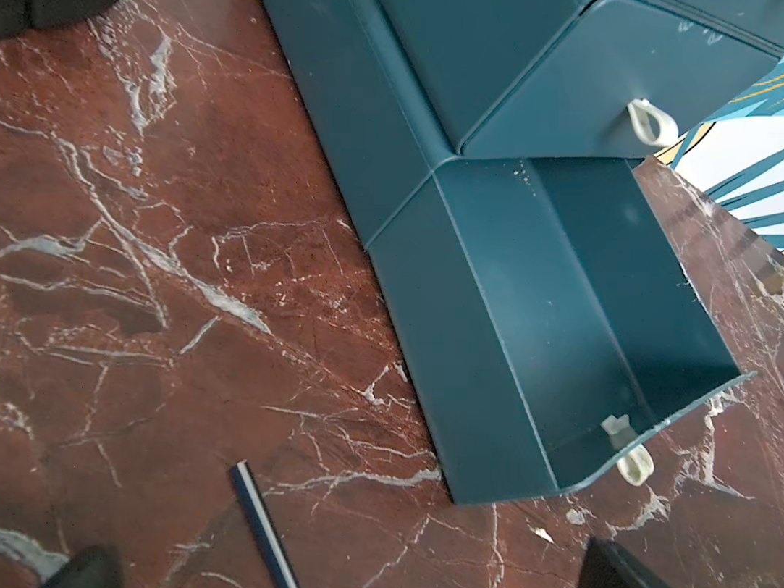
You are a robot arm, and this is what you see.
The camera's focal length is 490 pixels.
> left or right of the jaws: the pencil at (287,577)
Left.
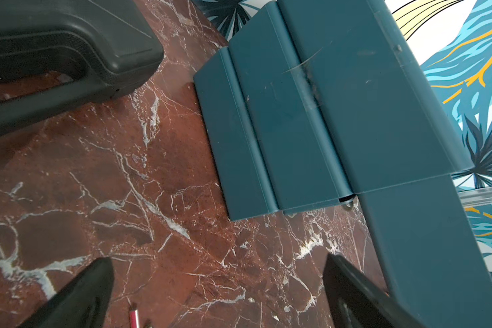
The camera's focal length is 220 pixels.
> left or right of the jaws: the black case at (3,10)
Left.
